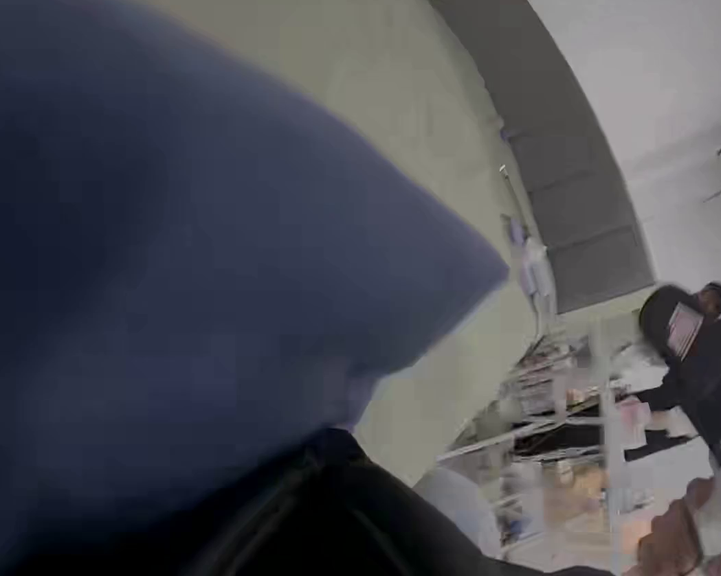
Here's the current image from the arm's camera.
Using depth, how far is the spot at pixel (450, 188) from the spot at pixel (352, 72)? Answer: approx. 17.6 cm
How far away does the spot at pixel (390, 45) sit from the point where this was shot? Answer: approx. 35.4 cm
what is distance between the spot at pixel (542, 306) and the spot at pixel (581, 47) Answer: approx. 164.4 cm
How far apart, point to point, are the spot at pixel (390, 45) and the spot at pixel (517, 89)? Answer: approx. 79.6 cm
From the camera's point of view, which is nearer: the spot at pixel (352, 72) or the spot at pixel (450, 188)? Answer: the spot at pixel (352, 72)
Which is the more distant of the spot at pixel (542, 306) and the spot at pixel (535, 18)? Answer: the spot at pixel (535, 18)
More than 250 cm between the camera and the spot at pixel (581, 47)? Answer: no
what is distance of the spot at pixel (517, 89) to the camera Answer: approx. 95.9 cm
